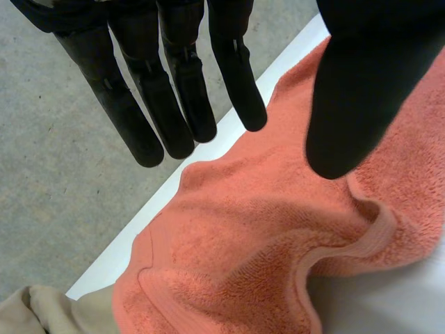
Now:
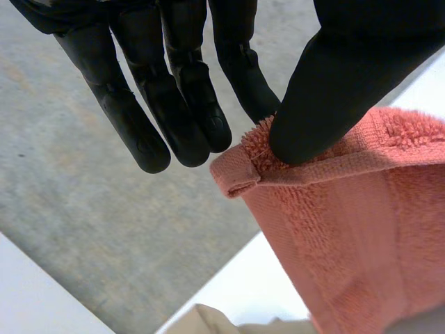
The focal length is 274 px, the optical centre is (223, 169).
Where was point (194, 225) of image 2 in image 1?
[61, 211]
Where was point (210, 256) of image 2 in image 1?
[86, 242]
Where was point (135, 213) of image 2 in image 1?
out of view
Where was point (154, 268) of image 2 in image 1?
[17, 265]
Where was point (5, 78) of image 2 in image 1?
out of view
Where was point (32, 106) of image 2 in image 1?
out of view
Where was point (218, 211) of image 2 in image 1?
[89, 194]
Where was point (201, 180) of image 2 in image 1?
[63, 162]
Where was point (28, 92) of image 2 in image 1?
out of view
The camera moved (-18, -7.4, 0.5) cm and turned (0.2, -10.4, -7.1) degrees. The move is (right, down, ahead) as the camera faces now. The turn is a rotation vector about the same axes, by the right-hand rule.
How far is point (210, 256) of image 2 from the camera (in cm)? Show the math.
Same point in image 1: (86, 242)
Lens distortion: small
With the camera's turn undone = (86, 242) rotated by (-0.2, 10.4, 7.1) degrees = (136, 224)
Shift in x = 136 - 210 = -74 px
Pixels from centre = 136 - 223 = -87 px
Depth = (focal length * move right - pixels from centre * move ahead) / shift = (274 * (-18) - (-87) * 0.5) / (-74) = (-4932 - (-43.5)) / (-74) = -4888.5 / (-74) = 66.1 cm
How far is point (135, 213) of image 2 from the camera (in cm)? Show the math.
Same point in image 1: out of view, so can't triangulate
Depth by eye ≈ 59.5 cm
